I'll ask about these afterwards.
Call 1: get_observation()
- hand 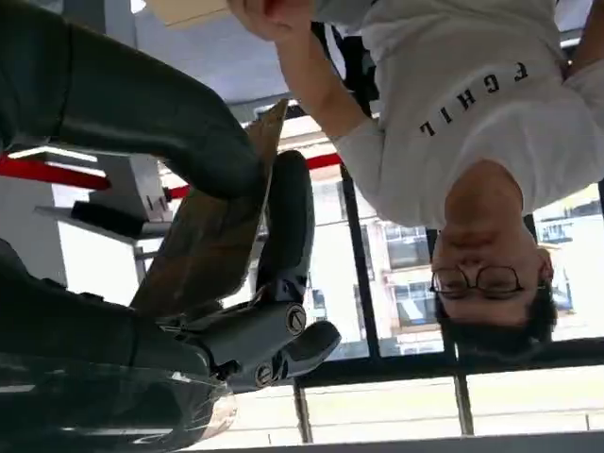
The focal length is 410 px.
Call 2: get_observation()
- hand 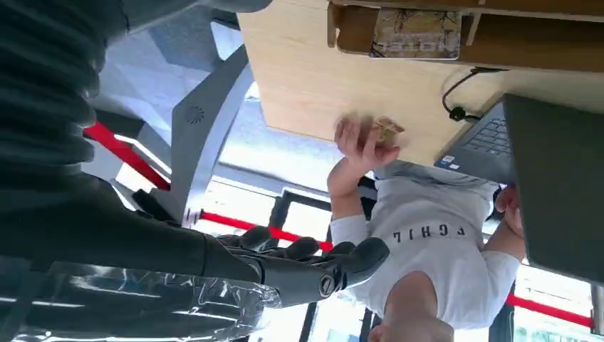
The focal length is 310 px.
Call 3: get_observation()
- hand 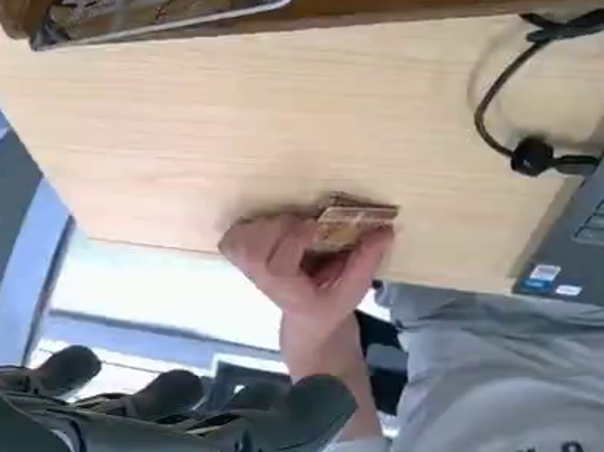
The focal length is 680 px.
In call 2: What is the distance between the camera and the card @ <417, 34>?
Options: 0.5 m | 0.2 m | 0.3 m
0.2 m
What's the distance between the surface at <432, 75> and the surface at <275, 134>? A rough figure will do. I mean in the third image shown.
0.1 m
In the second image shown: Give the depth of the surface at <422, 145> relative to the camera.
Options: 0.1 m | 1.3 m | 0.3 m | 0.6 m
0.6 m
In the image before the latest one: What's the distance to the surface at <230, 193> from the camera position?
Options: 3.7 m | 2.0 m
3.7 m
